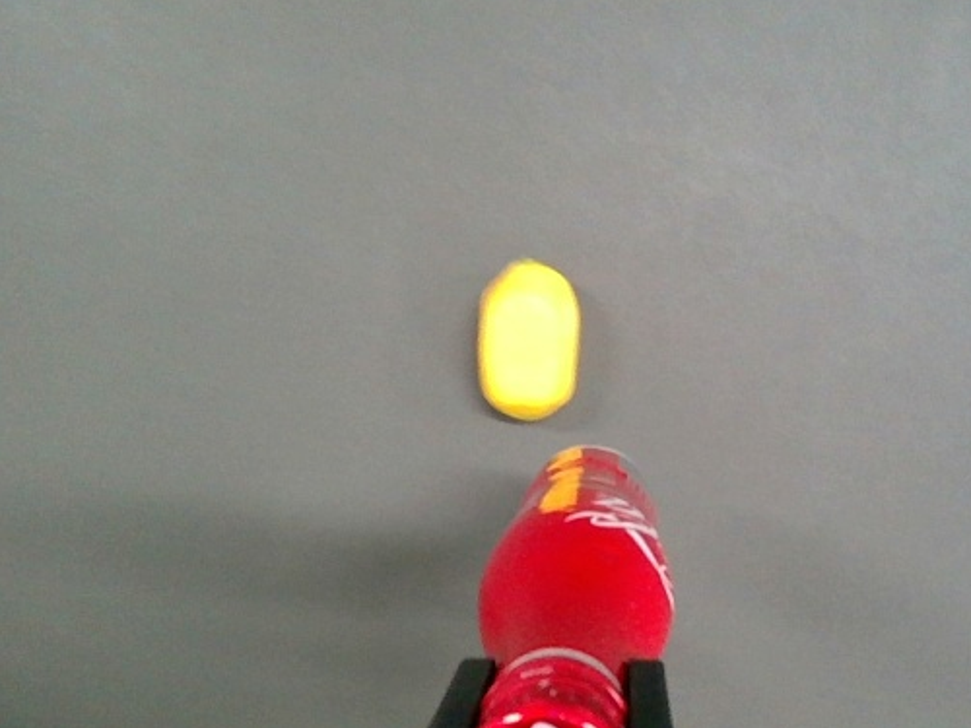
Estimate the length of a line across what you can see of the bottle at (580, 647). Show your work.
Actual size ≈ 3.8 cm
Endpoints: (485, 642), (661, 652)
Size in pixels = √((661 − 485)² + (652 − 642)²) = 176 px
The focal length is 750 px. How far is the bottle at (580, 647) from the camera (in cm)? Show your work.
Depth = focal length × actual size ÷ size in pixels = 750 × 3.8 ÷ 176 = 16.2 cm
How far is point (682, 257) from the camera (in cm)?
41.4
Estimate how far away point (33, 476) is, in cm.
41.9
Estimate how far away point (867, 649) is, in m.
0.461
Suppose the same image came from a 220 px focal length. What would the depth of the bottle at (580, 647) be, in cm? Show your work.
Depth = focal length × actual size ÷ size in pixels = 220 × 3.8 ÷ 176 = 4.8 cm
